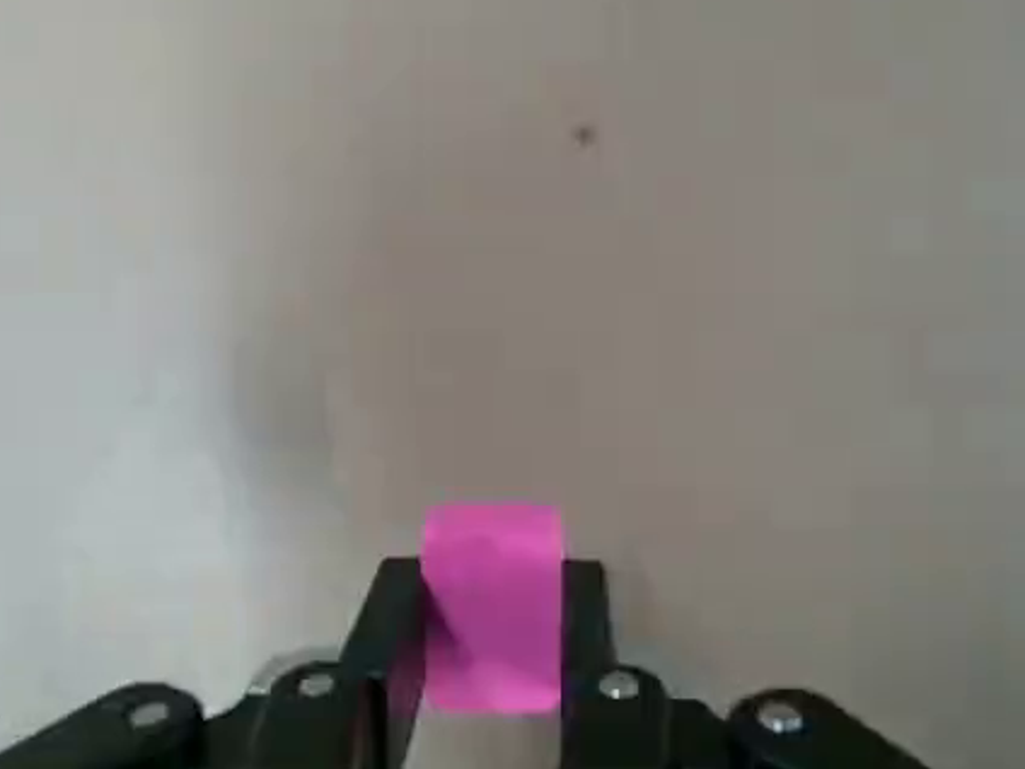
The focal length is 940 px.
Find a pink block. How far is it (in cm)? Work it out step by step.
Position in the image: (496, 552)
Opposite edges: (493, 504), (493, 712)
Size in pixels = 712 - 504 = 208 px
True size ~ 3.5 cm
Depth = focal length * true size / size in pixels = 940 * 3.5 / 208 = 15.8 cm
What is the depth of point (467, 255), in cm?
20.5
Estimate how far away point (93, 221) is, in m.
0.203
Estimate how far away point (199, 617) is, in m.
0.219
